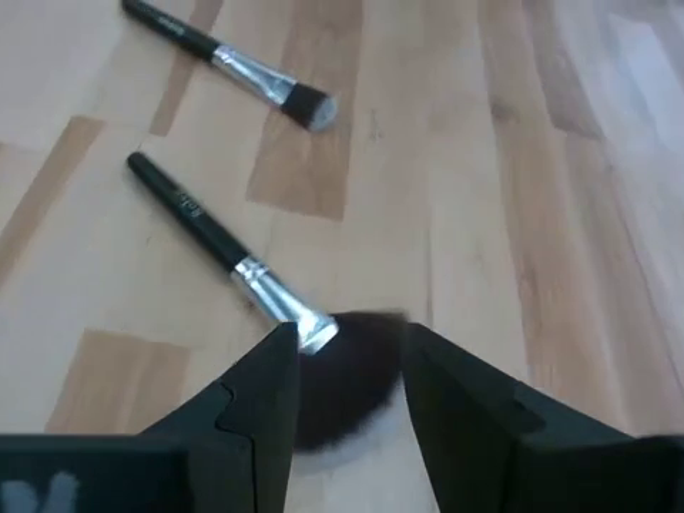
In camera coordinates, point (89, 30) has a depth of 0.236 m.
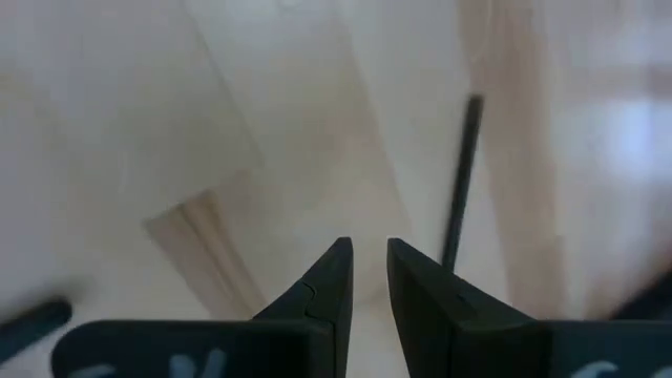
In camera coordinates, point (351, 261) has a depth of 0.087 m.
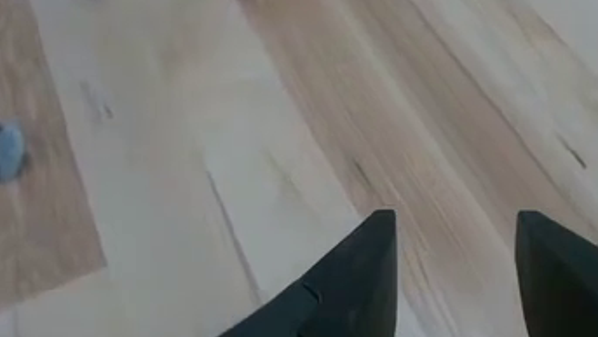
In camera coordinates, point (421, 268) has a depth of 0.203 m.
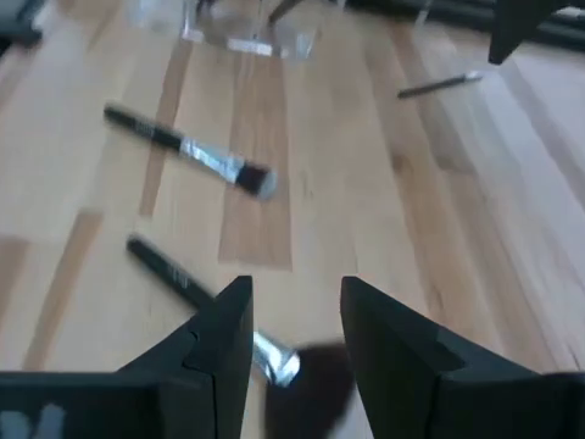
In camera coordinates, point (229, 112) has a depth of 0.319 m.
